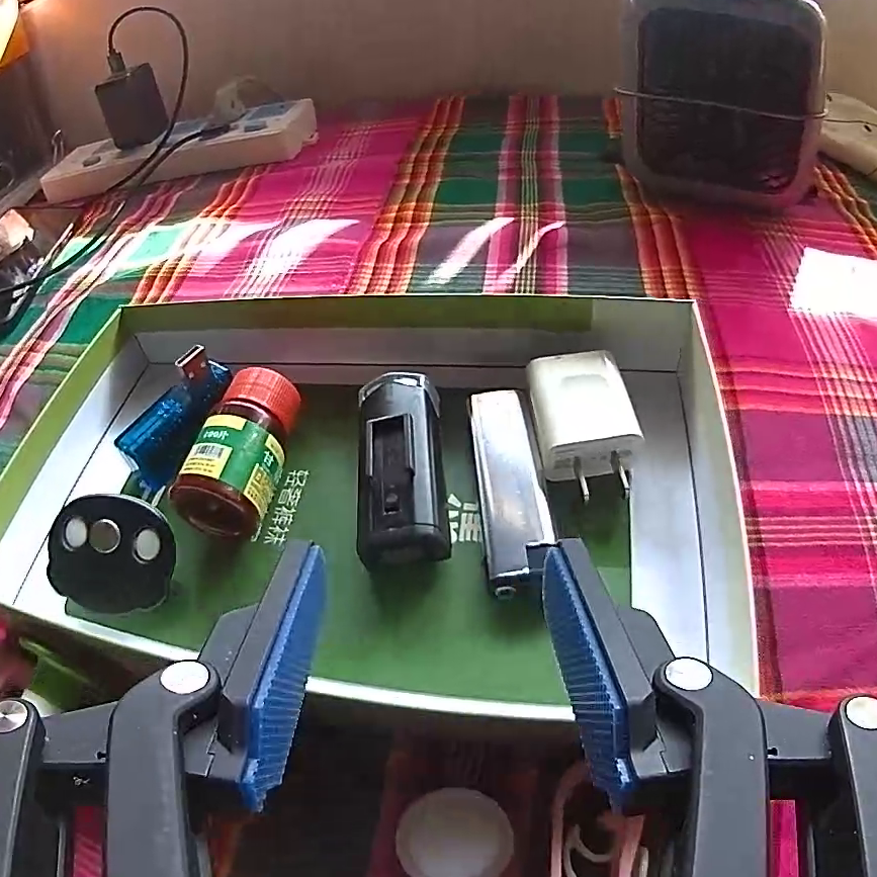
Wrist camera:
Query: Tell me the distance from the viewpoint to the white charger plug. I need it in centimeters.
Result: ~19.6 cm
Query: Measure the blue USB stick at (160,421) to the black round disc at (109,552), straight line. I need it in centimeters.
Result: ~5.6 cm
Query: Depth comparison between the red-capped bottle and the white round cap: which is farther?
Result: the red-capped bottle
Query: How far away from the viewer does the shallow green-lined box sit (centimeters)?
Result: ~16.1 cm
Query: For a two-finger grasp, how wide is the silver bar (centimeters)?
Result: ~2.0 cm
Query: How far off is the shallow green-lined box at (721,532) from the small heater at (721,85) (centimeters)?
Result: ~24.3 cm
